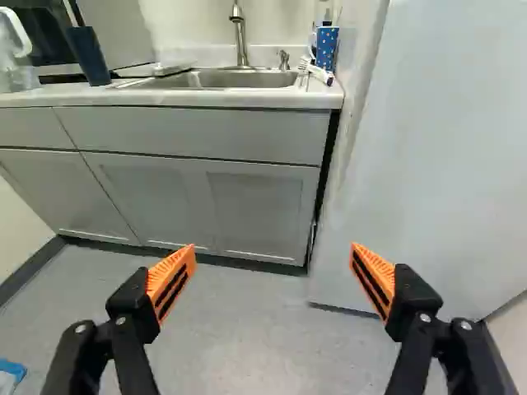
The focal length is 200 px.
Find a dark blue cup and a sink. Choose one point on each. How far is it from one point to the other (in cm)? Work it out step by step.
Dark blue cup: at (89, 56), depth ~ 60.1 cm
Sink: at (220, 80), depth ~ 89.9 cm
Gap in the image plane ~ 36.2 cm
Depth gap = 89.9 - 60.1 = 29.8 cm
Total distance = sqrt(gap in the image plane**2 + depth gap**2) = sqrt(36.2**2 + 29.8**2) = 46.9 cm
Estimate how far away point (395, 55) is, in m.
0.309
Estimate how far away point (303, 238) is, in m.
0.839
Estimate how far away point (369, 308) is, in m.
0.794
